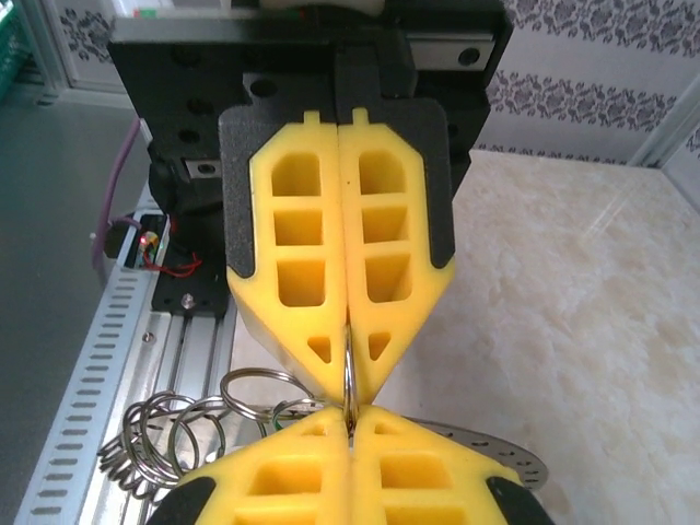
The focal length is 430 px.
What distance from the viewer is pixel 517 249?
0.560 m

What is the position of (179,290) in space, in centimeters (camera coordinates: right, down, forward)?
(-16.9, 2.3, 42.7)

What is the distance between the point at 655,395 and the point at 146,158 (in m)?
0.658

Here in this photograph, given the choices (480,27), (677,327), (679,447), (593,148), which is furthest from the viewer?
(593,148)

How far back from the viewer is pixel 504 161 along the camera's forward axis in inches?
27.54

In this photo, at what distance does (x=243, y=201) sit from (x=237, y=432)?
0.309 m

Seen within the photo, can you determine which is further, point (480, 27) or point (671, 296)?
point (671, 296)

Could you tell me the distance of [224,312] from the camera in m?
0.422

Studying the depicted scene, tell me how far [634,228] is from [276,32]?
2.280ft

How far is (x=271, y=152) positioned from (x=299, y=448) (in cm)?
6.0

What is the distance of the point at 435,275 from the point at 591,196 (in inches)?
27.22

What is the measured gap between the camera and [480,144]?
0.787m

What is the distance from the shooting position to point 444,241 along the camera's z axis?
0.096 m

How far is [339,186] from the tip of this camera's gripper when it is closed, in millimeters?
53

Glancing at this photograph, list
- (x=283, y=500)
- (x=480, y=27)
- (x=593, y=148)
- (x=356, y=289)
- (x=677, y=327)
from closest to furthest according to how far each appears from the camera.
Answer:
(x=283, y=500)
(x=356, y=289)
(x=480, y=27)
(x=677, y=327)
(x=593, y=148)

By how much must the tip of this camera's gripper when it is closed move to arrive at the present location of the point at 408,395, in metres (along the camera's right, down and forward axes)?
(0.054, 0.084, 0.308)

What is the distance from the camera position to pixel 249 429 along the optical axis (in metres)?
0.357

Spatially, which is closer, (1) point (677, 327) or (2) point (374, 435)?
(2) point (374, 435)

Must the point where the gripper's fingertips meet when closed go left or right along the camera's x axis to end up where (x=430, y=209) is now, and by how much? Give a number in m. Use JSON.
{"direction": "right", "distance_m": 0.017}

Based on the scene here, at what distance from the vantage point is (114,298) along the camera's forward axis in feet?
1.363

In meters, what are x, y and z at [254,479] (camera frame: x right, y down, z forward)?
(-0.015, 0.033, 0.067)

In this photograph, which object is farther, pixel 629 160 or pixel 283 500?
pixel 629 160

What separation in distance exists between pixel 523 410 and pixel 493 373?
1.70 inches

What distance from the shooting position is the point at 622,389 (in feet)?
1.455

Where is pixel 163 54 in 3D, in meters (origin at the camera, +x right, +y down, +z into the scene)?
(-0.043, -0.049, 0.098)

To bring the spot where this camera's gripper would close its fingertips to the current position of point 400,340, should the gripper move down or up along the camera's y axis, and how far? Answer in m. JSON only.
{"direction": "up", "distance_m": 0.020}

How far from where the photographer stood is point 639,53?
675mm
